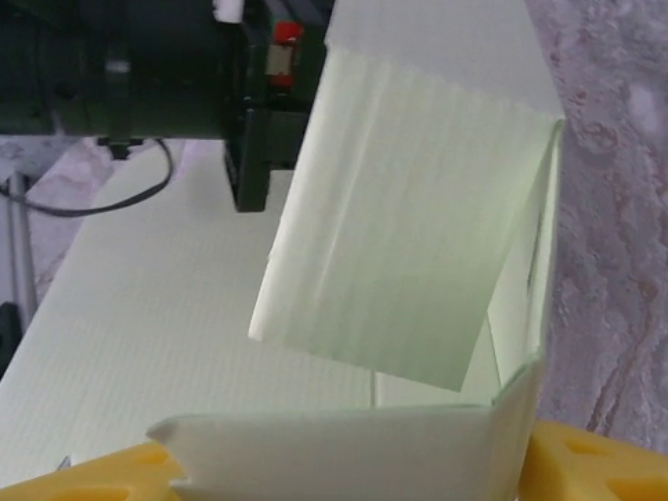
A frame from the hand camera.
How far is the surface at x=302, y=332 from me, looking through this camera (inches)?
3in

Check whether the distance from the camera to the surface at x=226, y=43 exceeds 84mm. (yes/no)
yes

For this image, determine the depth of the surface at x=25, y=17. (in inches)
6in

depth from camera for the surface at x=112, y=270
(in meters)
0.24m

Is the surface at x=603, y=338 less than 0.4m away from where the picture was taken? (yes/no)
yes

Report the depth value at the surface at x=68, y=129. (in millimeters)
176mm

